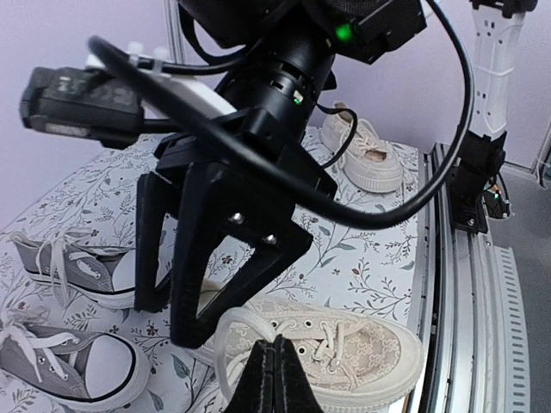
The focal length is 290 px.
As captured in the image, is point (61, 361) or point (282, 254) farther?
point (61, 361)

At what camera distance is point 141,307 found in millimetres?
145

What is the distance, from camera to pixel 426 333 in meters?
0.29

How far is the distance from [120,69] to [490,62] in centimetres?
41.4

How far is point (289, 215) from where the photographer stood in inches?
4.90

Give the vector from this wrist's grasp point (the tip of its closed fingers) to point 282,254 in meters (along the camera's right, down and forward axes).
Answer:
(0.004, -0.029, 0.035)

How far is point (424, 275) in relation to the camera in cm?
34.9

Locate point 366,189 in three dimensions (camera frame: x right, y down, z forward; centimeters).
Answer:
(15.7, -2.1, 47.8)

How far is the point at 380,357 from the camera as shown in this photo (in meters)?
0.23

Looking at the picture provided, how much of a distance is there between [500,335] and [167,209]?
38.5 cm

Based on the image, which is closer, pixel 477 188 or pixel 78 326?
pixel 78 326

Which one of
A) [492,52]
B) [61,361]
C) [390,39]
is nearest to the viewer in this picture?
[390,39]

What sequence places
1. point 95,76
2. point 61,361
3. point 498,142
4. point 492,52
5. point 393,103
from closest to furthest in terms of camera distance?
1. point 95,76
2. point 61,361
3. point 492,52
4. point 498,142
5. point 393,103

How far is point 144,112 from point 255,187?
0.06m

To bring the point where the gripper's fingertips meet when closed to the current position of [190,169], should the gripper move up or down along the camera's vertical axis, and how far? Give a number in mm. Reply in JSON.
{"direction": "up", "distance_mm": 65}

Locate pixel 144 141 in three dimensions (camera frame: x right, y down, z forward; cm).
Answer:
(-31.7, -15.0, 66.7)

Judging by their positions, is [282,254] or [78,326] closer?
[282,254]

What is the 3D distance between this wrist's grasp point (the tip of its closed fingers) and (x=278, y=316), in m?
0.16

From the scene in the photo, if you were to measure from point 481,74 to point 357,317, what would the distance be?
0.35 meters

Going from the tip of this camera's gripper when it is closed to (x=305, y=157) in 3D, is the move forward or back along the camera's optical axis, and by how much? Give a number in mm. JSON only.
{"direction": "forward", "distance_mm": 29}

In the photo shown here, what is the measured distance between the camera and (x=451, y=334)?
0.903 feet

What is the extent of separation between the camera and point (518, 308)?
281 millimetres

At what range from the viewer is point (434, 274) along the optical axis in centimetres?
35.4

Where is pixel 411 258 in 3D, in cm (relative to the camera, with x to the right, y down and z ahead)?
(19.0, 7.7, 37.0)

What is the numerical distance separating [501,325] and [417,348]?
16.4 centimetres

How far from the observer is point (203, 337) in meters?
0.12

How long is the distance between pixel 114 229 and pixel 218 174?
0.41 meters
